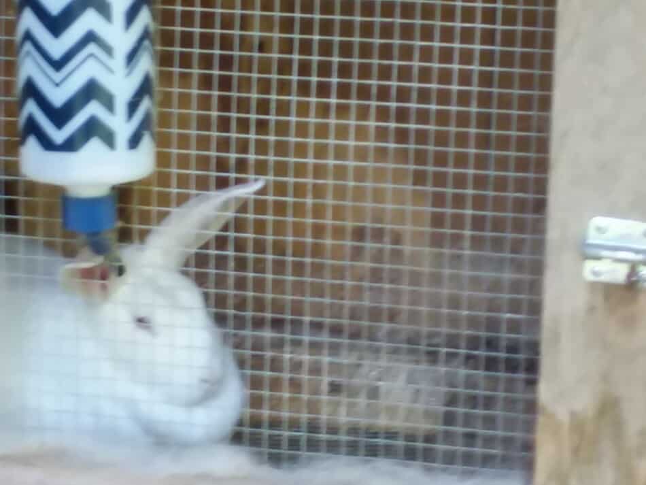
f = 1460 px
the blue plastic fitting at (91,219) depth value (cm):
88.9
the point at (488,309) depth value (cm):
99.8
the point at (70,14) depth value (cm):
84.4
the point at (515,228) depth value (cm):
98.4
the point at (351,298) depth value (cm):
104.0
